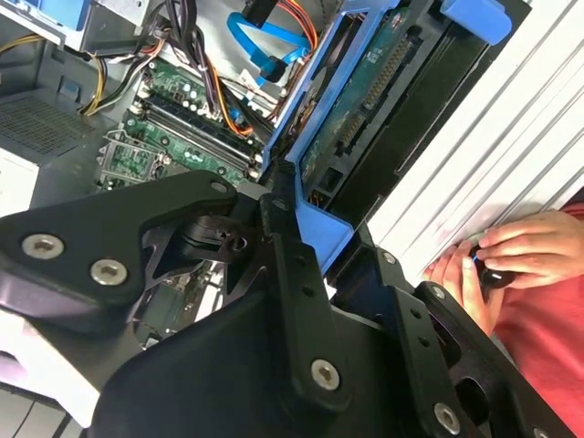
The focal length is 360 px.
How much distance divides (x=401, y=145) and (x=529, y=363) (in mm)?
701

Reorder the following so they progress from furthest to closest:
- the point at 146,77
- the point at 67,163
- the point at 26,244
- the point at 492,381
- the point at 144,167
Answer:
the point at 144,167 > the point at 146,77 > the point at 67,163 > the point at 492,381 > the point at 26,244

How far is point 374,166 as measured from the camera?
12.8 centimetres

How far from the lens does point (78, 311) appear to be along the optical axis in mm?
61

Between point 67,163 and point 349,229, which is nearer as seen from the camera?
point 349,229

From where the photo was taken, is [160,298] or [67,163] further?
[160,298]

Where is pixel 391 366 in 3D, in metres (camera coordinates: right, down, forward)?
(0.023, 0.033, 0.080)

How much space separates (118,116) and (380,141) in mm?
396

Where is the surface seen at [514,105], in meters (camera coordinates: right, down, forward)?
(0.262, -0.131, 0.420)

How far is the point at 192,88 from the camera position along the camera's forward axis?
0.40 metres

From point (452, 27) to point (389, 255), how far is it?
0.242 ft

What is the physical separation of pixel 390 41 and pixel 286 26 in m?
0.31

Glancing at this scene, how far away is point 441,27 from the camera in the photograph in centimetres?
10.8

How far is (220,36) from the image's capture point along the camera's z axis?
1.293 ft

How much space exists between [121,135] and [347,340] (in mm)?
422

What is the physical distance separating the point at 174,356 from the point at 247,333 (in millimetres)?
16

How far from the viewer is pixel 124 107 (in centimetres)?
42.2

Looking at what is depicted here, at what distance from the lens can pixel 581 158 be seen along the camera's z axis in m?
0.45

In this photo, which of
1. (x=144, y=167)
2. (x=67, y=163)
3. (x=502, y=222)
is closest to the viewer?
(x=67, y=163)

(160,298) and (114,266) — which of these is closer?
(114,266)

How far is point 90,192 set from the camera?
0.46 meters

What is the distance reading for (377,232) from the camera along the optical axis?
503 mm

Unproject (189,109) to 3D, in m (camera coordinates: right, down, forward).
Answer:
(-0.114, -0.123, 0.409)
